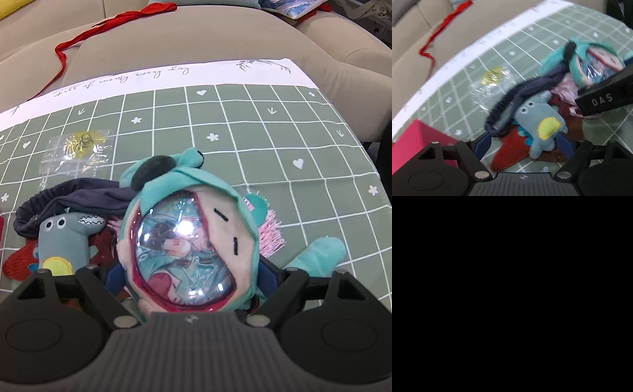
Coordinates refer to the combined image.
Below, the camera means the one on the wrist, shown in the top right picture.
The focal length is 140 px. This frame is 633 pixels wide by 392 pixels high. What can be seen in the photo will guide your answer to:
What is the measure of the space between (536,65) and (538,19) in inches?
7.55

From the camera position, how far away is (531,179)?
0.185 ft

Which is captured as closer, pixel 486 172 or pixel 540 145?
pixel 486 172

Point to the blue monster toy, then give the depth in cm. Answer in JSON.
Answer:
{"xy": [540, 123], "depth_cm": 17.1}

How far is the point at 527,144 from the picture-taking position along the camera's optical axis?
0.18 m

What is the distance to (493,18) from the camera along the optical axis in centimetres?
47.0

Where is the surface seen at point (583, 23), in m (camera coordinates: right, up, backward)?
(0.185, 0.202, -0.301)

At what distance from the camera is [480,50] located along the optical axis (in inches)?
14.55

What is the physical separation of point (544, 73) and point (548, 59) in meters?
0.03

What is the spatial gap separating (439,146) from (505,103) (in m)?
0.16

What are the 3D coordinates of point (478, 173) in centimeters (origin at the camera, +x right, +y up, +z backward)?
(-1.8, -3.8, -6.2)

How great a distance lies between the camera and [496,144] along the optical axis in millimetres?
214

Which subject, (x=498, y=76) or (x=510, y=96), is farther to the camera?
(x=498, y=76)

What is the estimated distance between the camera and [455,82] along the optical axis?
1.094 feet

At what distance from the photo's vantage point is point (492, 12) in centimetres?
49.9

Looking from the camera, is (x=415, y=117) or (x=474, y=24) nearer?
(x=415, y=117)

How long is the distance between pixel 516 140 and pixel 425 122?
254 millimetres

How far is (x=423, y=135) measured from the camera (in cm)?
12.9
